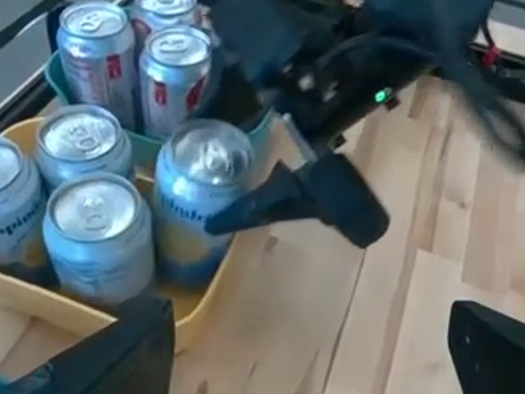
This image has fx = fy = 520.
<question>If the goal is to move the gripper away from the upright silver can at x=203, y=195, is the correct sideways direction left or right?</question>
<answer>Right.</answer>
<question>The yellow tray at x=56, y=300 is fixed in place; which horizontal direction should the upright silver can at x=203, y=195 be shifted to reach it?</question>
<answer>Left.</answer>
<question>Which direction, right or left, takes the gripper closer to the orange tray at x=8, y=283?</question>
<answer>Left.</answer>
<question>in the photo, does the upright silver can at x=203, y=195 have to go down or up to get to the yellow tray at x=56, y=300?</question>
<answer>Down.</answer>
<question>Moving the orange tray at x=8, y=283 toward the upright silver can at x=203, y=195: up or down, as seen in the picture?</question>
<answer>Up.</answer>
